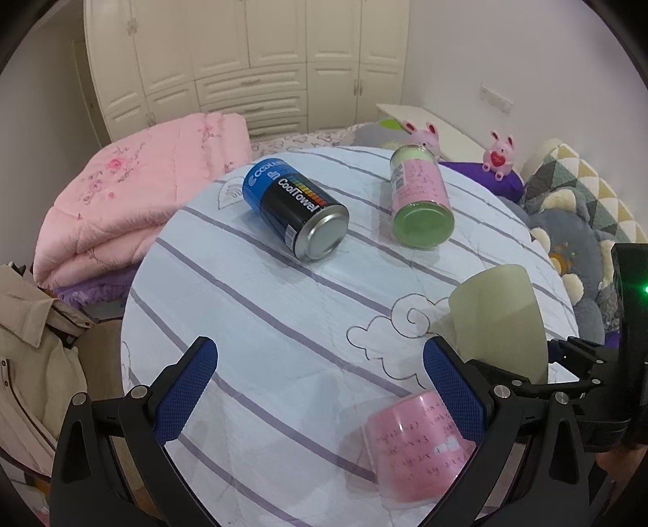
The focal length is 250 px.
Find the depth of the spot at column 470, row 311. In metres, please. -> The spot at column 470, row 311 sits about 0.157 meters away.
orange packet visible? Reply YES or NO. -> NO
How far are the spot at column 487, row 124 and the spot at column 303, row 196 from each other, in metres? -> approx 1.382 meters
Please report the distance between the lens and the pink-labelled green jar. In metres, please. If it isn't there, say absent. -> Approximately 0.217 meters.
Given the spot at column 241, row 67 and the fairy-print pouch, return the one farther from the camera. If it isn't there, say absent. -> absent
